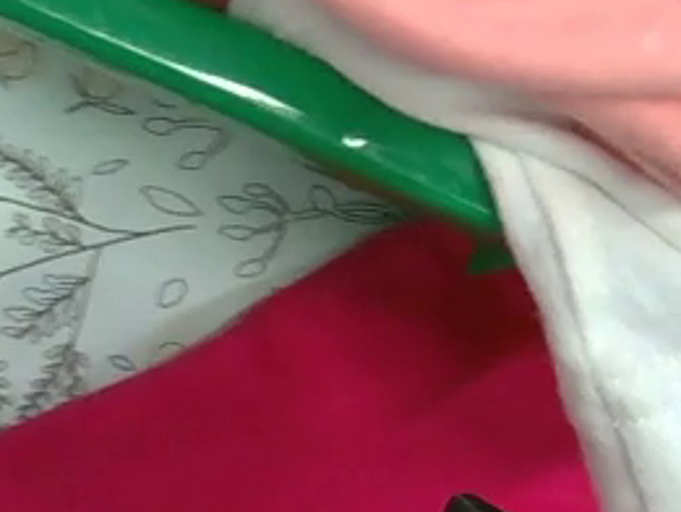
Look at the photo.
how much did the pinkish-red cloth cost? can't tell from a photo
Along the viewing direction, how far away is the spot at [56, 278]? around 18.7cm
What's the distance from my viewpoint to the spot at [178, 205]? around 19.5cm
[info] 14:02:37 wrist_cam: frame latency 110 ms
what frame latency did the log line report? the log line reported a frame latency of 110 ms.
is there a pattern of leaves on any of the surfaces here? yes, there is
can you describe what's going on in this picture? it's a close-up of some fabric and a shiny green object. a bright pinkish-red cloth lies over a pale surface with line drawings of leaves and branches, and the green piece runs in from the upper left. on the right, white and peach-pink fabric covers the end of it.
